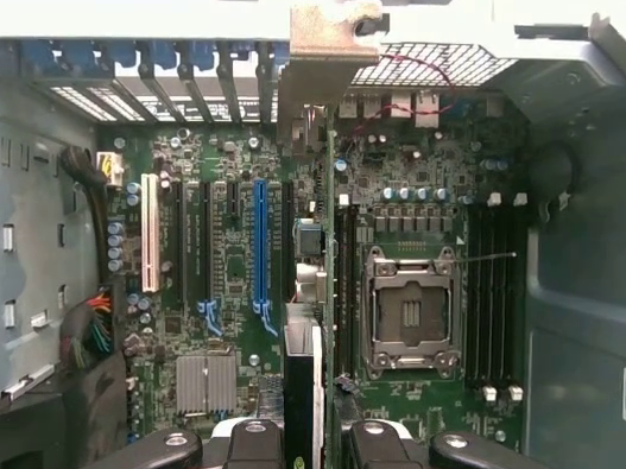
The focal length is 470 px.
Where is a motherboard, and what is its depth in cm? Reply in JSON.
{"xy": [222, 210], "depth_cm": 35.4}
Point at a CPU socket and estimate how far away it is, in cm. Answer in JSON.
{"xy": [410, 295], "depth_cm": 35.9}
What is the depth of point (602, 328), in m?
0.282
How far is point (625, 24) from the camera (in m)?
0.212
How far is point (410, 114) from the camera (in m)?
0.326
